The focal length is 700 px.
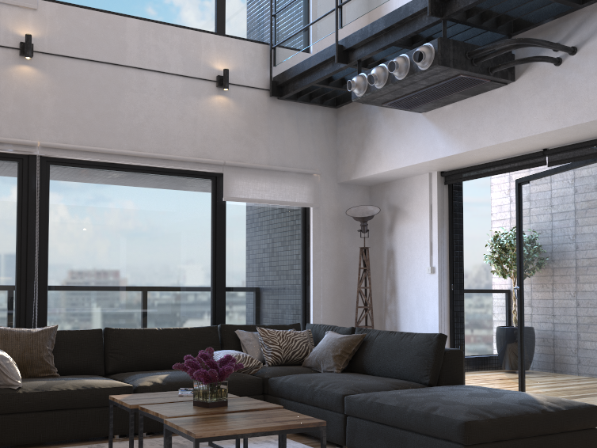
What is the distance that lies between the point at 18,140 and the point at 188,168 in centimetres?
145

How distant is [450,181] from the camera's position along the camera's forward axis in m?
6.31

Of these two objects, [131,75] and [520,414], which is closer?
[520,414]

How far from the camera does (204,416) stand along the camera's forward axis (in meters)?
3.31

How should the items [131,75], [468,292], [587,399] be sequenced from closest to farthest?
1. [587,399]
2. [131,75]
3. [468,292]

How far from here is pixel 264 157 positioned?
6.60 m

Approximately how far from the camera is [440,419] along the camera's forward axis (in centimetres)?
348

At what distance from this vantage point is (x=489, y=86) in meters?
5.23

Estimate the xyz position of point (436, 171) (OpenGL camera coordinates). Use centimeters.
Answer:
(123, 47, -637)

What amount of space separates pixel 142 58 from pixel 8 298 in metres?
2.31

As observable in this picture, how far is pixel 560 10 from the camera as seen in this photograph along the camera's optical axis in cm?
480

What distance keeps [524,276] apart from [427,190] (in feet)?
3.95

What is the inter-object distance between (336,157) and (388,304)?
60.5 inches

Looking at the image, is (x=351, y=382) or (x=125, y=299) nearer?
(x=351, y=382)

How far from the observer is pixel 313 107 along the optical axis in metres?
6.93

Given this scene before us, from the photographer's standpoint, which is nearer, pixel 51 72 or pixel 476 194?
pixel 51 72

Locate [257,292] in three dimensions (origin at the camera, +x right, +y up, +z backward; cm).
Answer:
(-38, -64, -652)

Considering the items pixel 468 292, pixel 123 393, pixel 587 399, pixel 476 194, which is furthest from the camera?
pixel 476 194

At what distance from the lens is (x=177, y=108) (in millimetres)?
6180

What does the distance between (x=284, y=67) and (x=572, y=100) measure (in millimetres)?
2917

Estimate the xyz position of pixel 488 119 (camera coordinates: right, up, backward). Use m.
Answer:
(1.41, 0.78, -5.34)

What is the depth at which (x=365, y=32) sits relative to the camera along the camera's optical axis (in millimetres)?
5486

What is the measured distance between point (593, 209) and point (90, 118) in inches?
161
